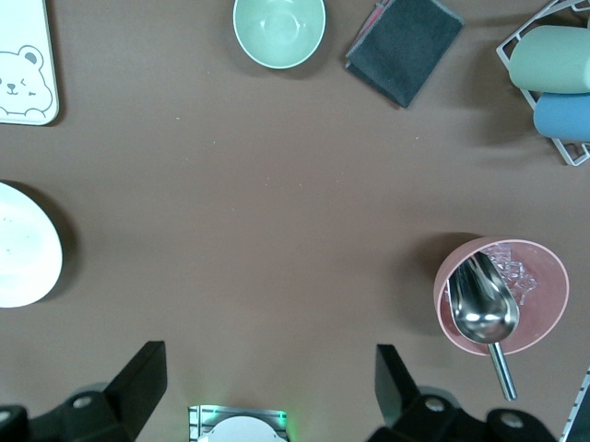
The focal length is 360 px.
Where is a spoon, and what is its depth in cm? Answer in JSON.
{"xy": [486, 315], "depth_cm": 56.1}
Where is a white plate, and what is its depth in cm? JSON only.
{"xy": [31, 258], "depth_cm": 59.9}
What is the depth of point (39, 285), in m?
0.603
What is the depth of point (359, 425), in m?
0.728
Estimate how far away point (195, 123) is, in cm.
55.3
